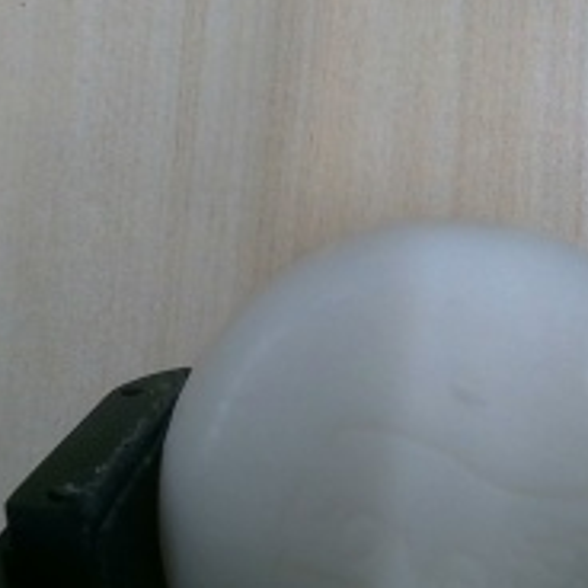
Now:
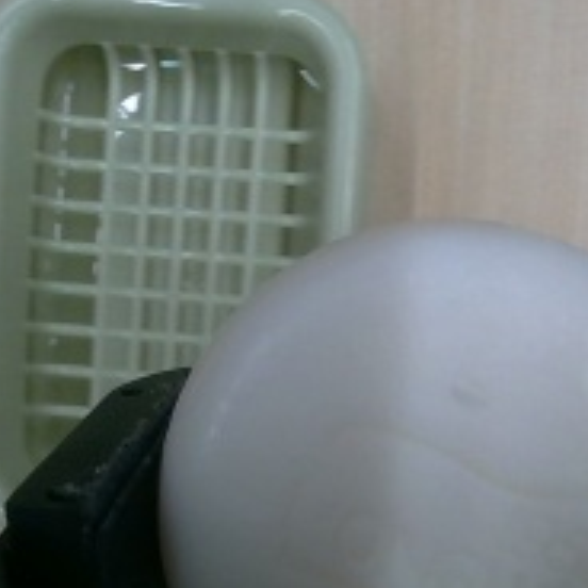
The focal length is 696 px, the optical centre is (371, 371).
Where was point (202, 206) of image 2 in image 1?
out of view
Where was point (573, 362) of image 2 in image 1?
moved
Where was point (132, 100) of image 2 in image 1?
out of view
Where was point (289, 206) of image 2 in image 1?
out of view
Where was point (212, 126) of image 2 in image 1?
out of view
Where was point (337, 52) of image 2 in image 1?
out of view
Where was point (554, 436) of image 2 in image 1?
moved
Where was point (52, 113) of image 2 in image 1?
out of view
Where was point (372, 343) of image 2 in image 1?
moved
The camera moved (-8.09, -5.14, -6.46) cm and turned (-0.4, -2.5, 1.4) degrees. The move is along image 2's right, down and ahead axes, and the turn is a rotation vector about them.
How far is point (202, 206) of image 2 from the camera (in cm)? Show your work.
In image 1: out of view, so can't triangulate
Estimated depth ≈ 16.4 cm
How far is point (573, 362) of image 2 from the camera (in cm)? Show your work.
In image 1: it moved, so can't triangulate
Estimated depth ≈ 6.8 cm
